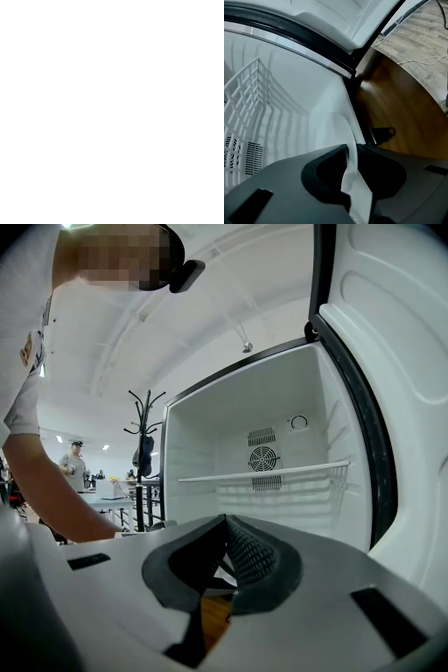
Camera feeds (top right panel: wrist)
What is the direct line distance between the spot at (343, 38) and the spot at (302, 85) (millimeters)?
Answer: 169 mm
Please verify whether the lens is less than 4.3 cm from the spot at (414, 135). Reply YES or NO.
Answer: NO
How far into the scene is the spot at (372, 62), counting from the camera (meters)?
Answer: Close to 0.219 m.
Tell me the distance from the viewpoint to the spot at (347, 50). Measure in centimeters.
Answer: Depth: 17.7 cm.
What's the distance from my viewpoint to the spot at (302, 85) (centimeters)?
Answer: The camera is 22.8 cm from the spot at (302, 85).
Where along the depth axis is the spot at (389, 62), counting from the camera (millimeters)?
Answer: Depth: 164 mm.
